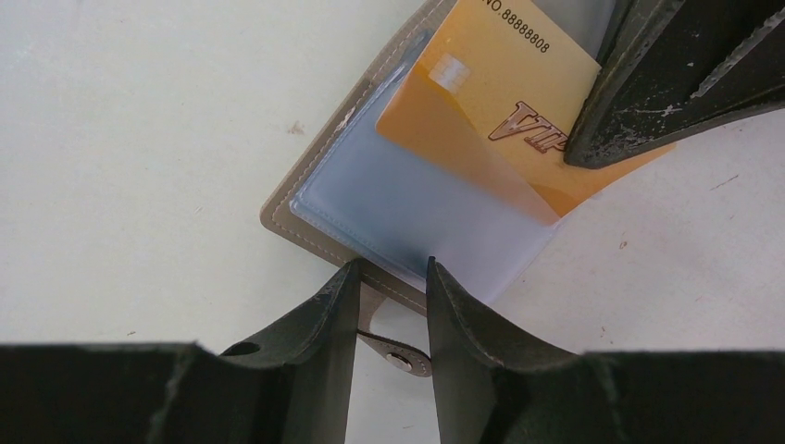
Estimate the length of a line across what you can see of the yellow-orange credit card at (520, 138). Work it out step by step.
Real span ≈ 5.1 cm
Opposite edges: (486, 190), (580, 47)
Span in the image = sqrt((580 - 486)^2 + (190 - 47)^2) = 171 px
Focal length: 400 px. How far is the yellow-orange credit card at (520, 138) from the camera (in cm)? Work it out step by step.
Depth = focal length * real span / span in the image = 400 * 5.1 / 171 = 11.9 cm
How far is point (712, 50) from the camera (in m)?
0.096
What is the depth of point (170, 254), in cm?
13.1
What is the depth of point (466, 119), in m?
0.120
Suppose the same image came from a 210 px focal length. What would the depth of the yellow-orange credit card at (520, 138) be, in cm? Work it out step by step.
Depth = focal length * real span / span in the image = 210 * 5.1 / 171 = 6.3 cm
